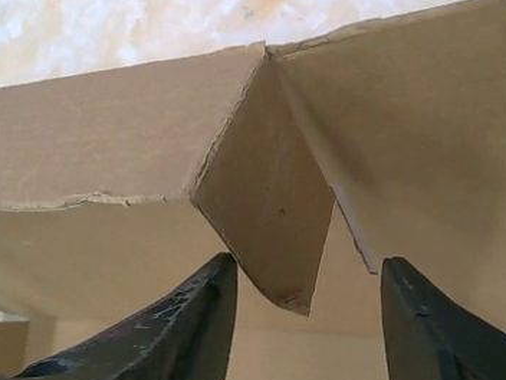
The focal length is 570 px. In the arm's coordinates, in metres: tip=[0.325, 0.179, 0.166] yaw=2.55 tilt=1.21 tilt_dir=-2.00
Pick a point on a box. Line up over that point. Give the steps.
Box: at (469, 140)
Spot straight below the gripper: (422, 321)
Error right in the picture: about 0.043 m
Error up in the picture: about 0.041 m
Picture right, in the arm's axes = (cos(yaw), sin(yaw)) = (cos(2.55), sin(2.55)) = (-0.830, 0.558)
Picture up, in the arm's axes = (-sin(yaw), cos(yaw)) = (-0.558, -0.830)
Move = error right * picture right + error up * picture up = 0.043 * (-0.830, 0.558) + 0.041 * (-0.558, -0.830) = (-0.059, -0.010) m
New position = tip + move = (0.325, 0.179) + (-0.059, -0.010) = (0.266, 0.169) m
Length of the move = sqrt((-0.059)^2 + (-0.010)^2) = 0.060 m
Lined up already (within 0.02 m)? 0.060 >= 0.02, so no
